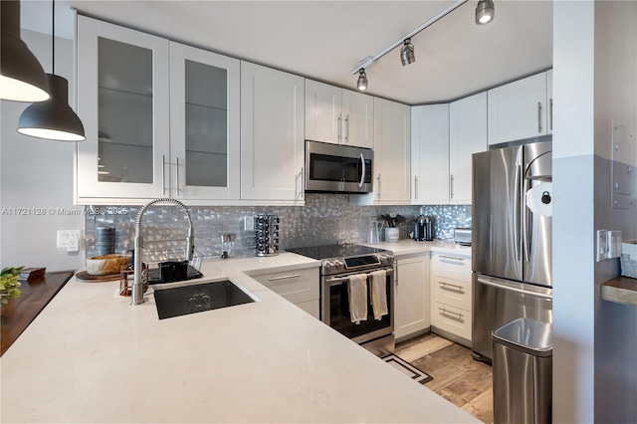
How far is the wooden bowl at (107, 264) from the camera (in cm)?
155.2
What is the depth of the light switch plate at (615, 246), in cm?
114.8
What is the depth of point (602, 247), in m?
1.090
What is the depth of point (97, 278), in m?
1.521
